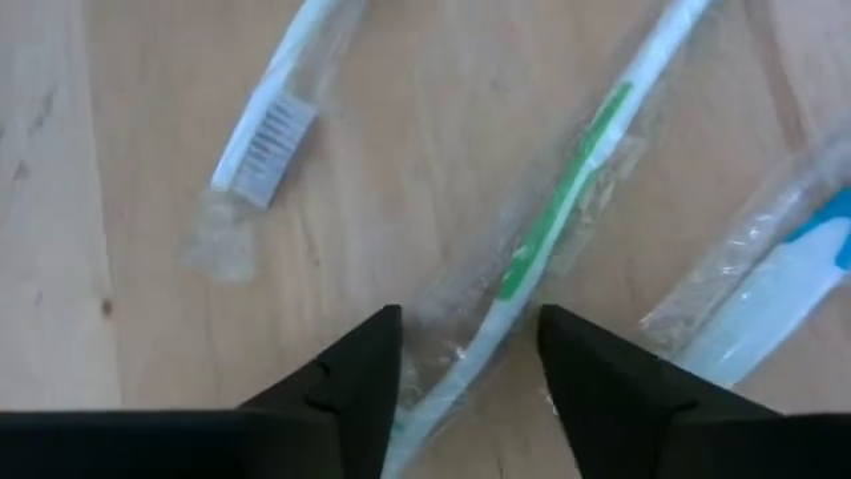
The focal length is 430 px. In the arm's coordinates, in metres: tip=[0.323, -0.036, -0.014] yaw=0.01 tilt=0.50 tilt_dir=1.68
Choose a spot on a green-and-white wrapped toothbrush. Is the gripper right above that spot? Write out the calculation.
Green-and-white wrapped toothbrush: pixel (552, 226)
Where the gripper would land: (468, 318)
Offset right in the image: about 0.020 m
Offset up in the image: about 0.021 m
Image right, in the arm's axes = (cos(yaw), sin(yaw)) = (cos(0.01), sin(0.01)) = (1.000, 0.010)
Image up, in the arm's axes = (-sin(yaw), cos(yaw)) = (-0.010, 1.000)
Move = offset right * image right + offset up * image up = 0.020 * (1.000, 0.010) + 0.021 * (-0.010, 1.000) = (0.020, 0.021) m
New position = tip + move = (0.323, -0.036) + (0.020, 0.021) = (0.343, -0.015) m
Length of the move = sqrt(0.020^2 + 0.021^2) = 0.029 m
Lined up (within 0.02 m)? 0.029 >= 0.02, so no
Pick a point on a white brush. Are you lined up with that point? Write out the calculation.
White brush: pixel (273, 112)
Where the gripper would land: (468, 318)
Offset right in the image: about -0.047 m
Offset up in the image: about 0.049 m
Image right, in the arm's axes = (cos(yaw), sin(yaw)) = (cos(0.01), sin(0.01)) = (1.000, 0.010)
Image up, in the arm's axes = (-sin(yaw), cos(yaw)) = (-0.010, 1.000)
Move = offset right * image right + offset up * image up = -0.047 * (1.000, 0.010) + 0.049 * (-0.010, 1.000) = (-0.047, 0.049) m
New position = tip + move = (0.323, -0.036) + (-0.047, 0.049) = (0.276, 0.013) m
Length of the move = sqrt((-0.047)^2 + 0.049^2) = 0.068 m
Lined up (within 0.02 m)? 0.068 >= 0.02, so no
